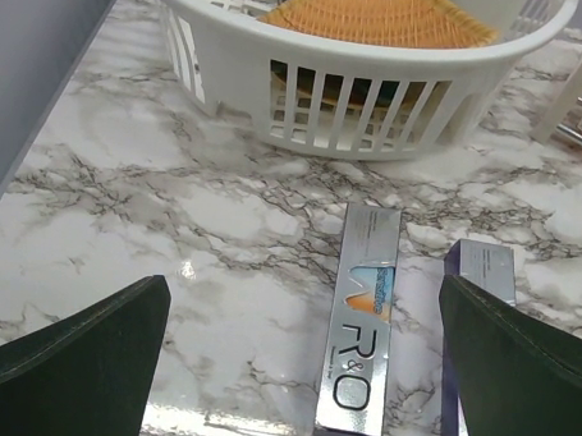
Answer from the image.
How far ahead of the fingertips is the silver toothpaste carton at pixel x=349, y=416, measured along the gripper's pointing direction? 4 cm.
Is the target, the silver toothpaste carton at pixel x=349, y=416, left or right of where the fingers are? I'd say right.
